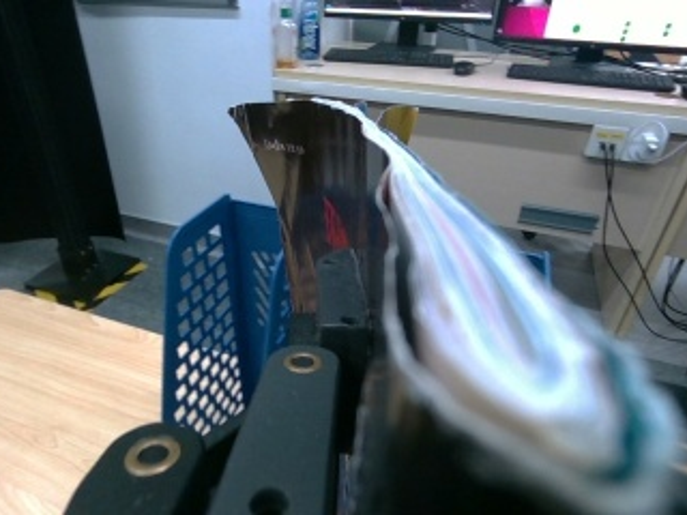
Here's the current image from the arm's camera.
The spot at [35, 481] — depth? (in feet)
about 1.5 feet
The spot at [363, 28] — depth? (in feet)
about 6.2 feet
The spot at [44, 162] — depth? (in feet)
about 4.9 feet
The spot at [35, 198] — depth? (in feet)
about 5.3 feet
The spot at [366, 37] — depth? (in feet)
about 6.3 feet
